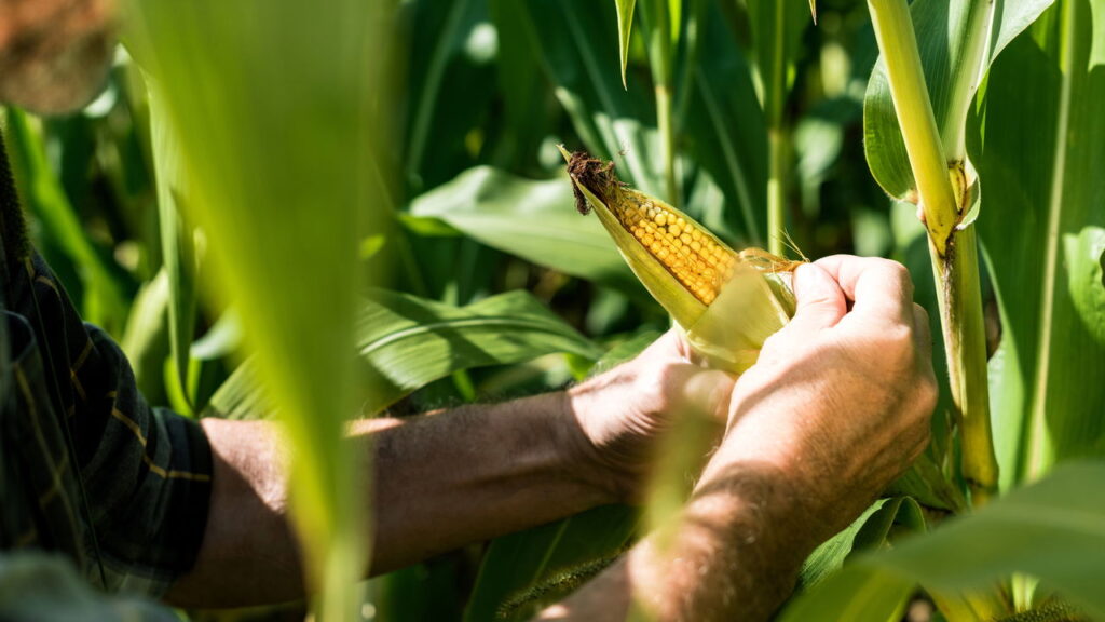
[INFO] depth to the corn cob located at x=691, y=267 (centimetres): 95
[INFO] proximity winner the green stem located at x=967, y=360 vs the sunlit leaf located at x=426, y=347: green stem
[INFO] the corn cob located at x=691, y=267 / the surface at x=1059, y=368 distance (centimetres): 26
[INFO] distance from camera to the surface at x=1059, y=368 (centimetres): 103
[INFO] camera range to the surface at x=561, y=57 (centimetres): 134
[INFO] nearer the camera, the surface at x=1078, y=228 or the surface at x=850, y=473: surface at x=850, y=473
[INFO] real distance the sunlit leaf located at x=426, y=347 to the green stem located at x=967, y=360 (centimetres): 40
